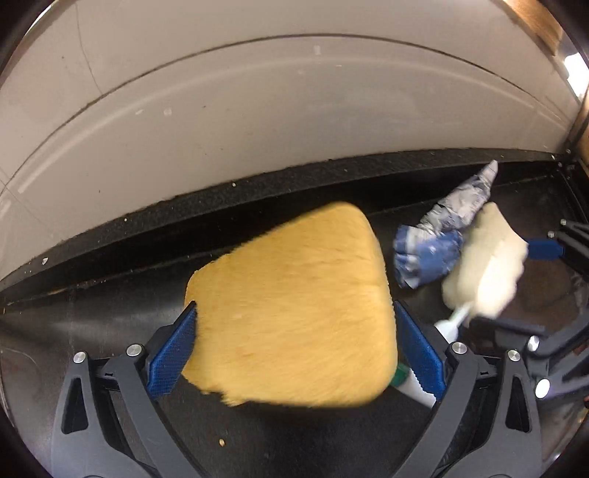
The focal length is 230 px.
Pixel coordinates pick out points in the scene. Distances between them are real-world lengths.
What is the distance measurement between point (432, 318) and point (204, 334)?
129 mm

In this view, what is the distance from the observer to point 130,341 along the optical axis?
0.112 metres

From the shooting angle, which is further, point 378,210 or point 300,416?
point 378,210

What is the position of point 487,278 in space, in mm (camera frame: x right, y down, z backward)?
(112, 24, -96)

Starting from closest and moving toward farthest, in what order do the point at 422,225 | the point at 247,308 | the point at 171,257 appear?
the point at 247,308 → the point at 422,225 → the point at 171,257

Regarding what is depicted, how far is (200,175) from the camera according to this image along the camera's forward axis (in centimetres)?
11.0

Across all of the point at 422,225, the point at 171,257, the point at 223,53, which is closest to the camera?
the point at 223,53

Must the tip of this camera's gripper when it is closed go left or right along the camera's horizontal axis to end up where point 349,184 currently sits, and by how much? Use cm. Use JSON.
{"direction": "right", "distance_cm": 3.0}

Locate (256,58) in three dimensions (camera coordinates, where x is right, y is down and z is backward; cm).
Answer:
(-1.5, -7.0, -6.6)

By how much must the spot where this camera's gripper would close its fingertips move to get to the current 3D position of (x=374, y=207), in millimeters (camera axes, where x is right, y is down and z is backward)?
(53, -56, -15)

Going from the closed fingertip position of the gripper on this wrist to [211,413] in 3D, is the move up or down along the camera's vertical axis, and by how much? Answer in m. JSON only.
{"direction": "down", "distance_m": 0.065}

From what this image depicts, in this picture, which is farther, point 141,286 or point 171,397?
point 141,286

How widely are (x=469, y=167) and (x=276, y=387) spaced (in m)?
0.186

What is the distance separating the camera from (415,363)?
0.244ft

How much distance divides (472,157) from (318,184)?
0.131 metres

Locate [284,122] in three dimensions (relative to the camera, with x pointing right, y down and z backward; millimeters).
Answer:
(-5, -55, -97)

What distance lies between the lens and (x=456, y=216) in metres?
0.114

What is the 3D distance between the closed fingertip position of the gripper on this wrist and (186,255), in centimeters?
7.8

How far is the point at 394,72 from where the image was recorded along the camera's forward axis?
81 millimetres

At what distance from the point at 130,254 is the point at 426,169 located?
205 millimetres

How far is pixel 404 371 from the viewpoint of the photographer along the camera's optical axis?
3.95 inches

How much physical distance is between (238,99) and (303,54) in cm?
3.4

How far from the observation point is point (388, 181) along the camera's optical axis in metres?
0.127

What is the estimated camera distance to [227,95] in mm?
77

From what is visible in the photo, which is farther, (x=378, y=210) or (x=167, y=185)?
(x=378, y=210)

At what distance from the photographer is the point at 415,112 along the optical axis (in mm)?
104

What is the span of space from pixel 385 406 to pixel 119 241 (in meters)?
0.184
